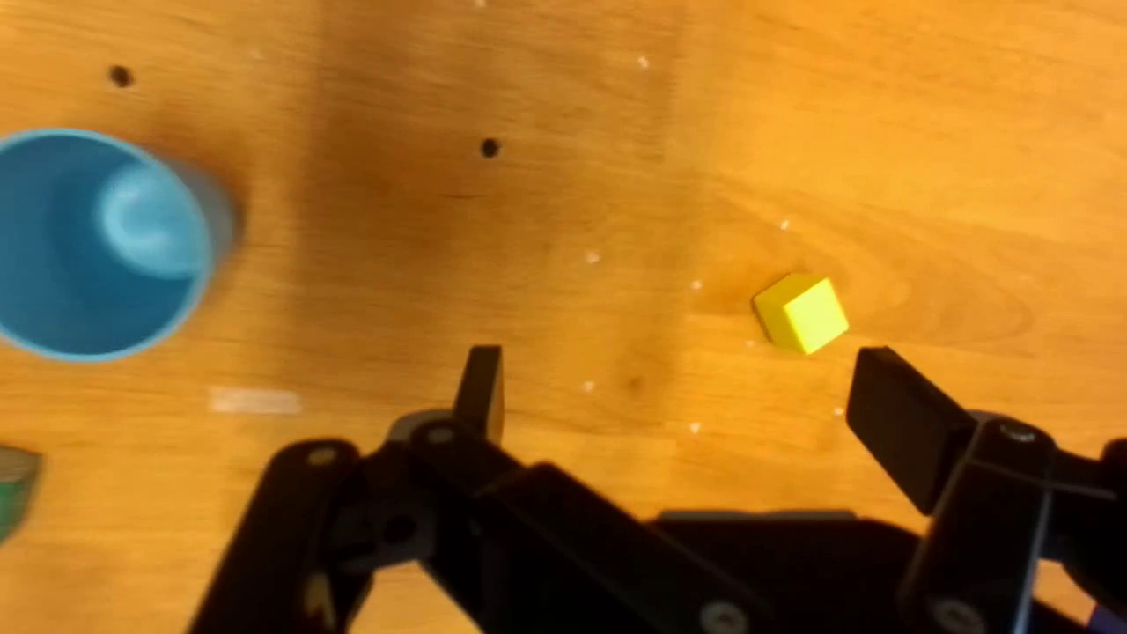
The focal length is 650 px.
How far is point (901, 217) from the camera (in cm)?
36.2
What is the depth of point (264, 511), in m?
0.093
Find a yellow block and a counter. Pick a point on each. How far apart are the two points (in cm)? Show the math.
Yellow block: at (802, 313), depth ≈ 33.6 cm
Counter: at (968, 131), depth ≈ 35.6 cm
Offset in the image plane ≈ 14.0 cm
Depth offset = 35.6 - 33.6 = 2.0 cm
Straight-line distance = √(offset in the image plane² + depth offset²) = √(14.0² + 2.0²) = 14.1 cm
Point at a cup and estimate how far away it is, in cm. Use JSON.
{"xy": [106, 246], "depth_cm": 27.0}
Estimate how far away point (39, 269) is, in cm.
23.2
